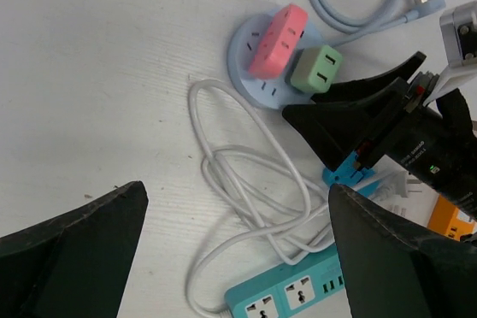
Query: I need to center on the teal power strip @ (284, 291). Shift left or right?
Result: I'm going with right.
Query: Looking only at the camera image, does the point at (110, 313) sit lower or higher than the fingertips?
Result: In the camera image, the point at (110, 313) appears lower than the fingertips.
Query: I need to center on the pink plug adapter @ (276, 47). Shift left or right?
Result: I'm going with right.
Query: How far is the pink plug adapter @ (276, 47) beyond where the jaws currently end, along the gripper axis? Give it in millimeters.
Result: Estimated 173mm.
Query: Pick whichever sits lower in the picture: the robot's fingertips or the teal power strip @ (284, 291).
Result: In the picture, the teal power strip @ (284, 291) appears lower than the robot's fingertips.
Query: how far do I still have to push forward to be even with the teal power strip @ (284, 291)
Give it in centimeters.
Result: I'd say 3.9cm.
